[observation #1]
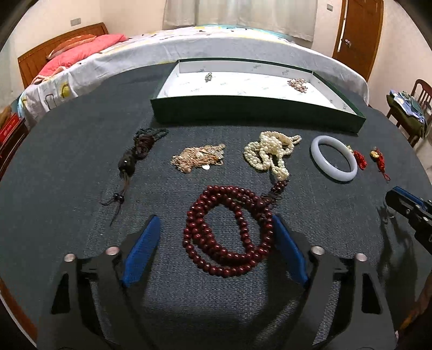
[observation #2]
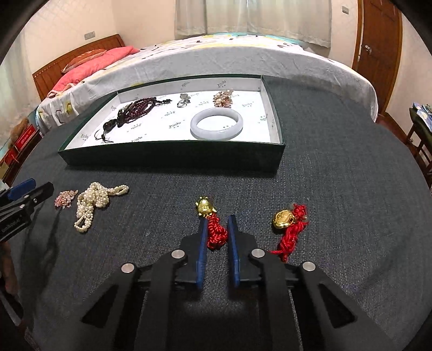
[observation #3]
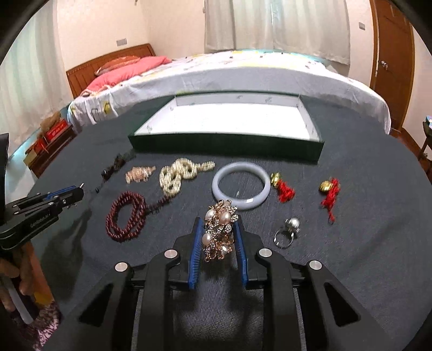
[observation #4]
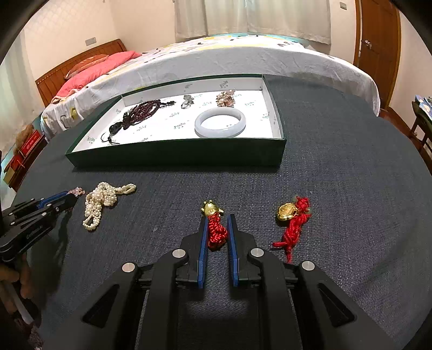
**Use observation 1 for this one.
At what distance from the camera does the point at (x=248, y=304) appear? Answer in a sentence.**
From where the picture was taken, the point at (x=248, y=304) is about 8.3cm away.

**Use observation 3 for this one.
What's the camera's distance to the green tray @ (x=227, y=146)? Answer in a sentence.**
The green tray @ (x=227, y=146) is at a depth of 23.7cm.

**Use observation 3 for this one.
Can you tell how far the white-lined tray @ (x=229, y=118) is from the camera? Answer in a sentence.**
The white-lined tray @ (x=229, y=118) lies at roughly 32.4cm from the camera.

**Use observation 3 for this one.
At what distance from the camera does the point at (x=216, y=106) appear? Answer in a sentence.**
Judging by eye, the point at (x=216, y=106) is 38.0cm from the camera.

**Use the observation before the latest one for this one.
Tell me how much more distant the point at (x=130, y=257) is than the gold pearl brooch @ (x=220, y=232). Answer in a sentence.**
Relative to the camera, the point at (x=130, y=257) is deeper than the gold pearl brooch @ (x=220, y=232) by 3.3cm.

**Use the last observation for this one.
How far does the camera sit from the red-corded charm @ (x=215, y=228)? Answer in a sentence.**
In camera coordinates, the red-corded charm @ (x=215, y=228) has a depth of 11.4cm.

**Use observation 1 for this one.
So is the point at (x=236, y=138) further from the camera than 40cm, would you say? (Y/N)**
N

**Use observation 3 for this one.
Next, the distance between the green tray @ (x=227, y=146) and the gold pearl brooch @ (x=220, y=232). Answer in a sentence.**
The Euclidean distance from the green tray @ (x=227, y=146) to the gold pearl brooch @ (x=220, y=232) measures 15.0cm.

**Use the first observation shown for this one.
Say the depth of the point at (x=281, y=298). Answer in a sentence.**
The point at (x=281, y=298) has a depth from the camera of 8.4cm.

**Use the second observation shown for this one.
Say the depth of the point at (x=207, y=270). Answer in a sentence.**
The point at (x=207, y=270) has a depth from the camera of 10.7cm.

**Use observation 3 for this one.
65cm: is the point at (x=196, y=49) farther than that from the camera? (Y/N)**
Y

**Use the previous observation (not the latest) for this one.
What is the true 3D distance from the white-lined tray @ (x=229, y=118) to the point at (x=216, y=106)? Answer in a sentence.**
The distance separating the white-lined tray @ (x=229, y=118) and the point at (x=216, y=106) is roughly 8.4cm.

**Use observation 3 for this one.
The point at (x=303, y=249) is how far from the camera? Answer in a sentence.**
The point at (x=303, y=249) lies at roughly 13.4cm from the camera.

